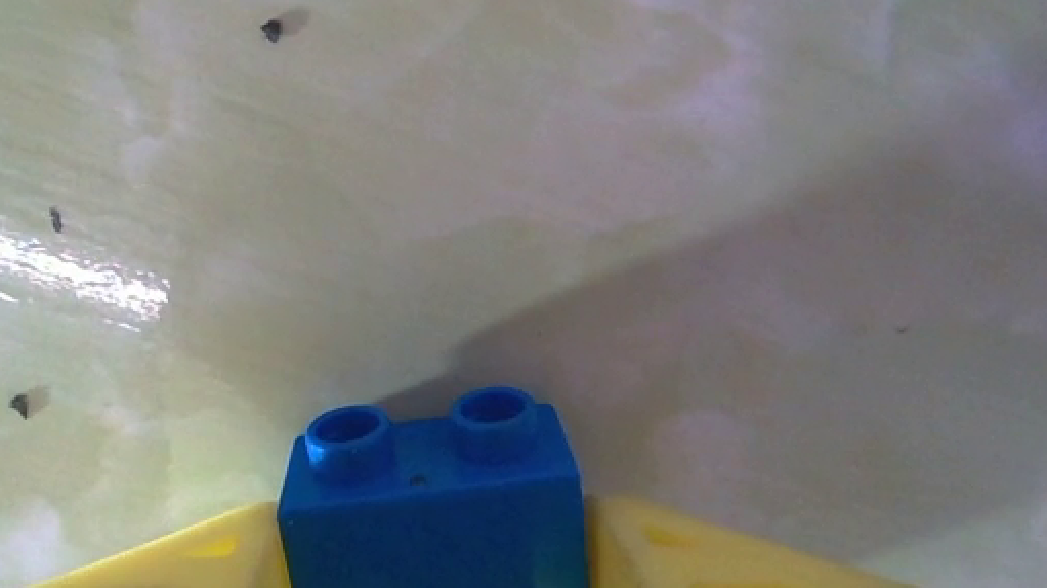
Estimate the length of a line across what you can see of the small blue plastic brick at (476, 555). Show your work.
Actual size ~ 3.1 cm
Edges: (290, 571), (584, 547)
Size in pixels = sqrt((584 - 290)**2 + (571 - 547)**2) = 295 px
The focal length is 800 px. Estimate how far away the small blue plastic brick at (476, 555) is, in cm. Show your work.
Distance = focal length * actual size / size in pixels = 800 * 3.1 / 295 = 8.4 cm
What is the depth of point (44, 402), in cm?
9.4
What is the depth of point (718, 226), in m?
0.091
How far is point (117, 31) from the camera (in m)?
0.083
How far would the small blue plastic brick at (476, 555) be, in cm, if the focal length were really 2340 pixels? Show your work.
Distance = focal length * actual size / size in pixels = 2340 * 3.1 / 295 = 24.6 cm
